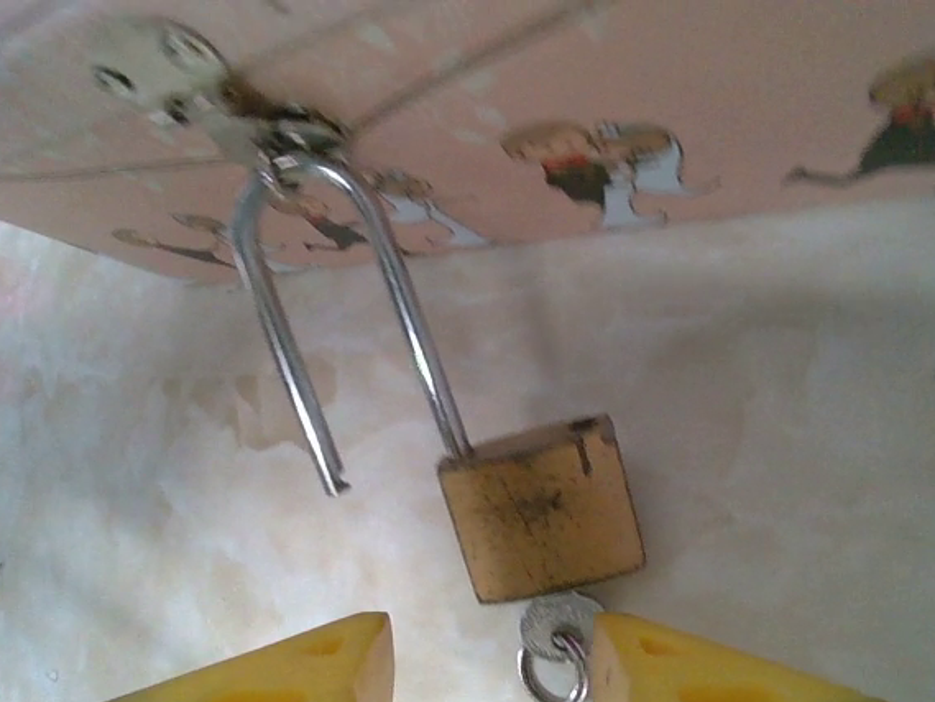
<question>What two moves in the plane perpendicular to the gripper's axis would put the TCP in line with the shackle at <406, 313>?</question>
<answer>Left 14 mm; up 40 mm</answer>
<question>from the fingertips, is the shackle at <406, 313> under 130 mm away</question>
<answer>Yes</answer>
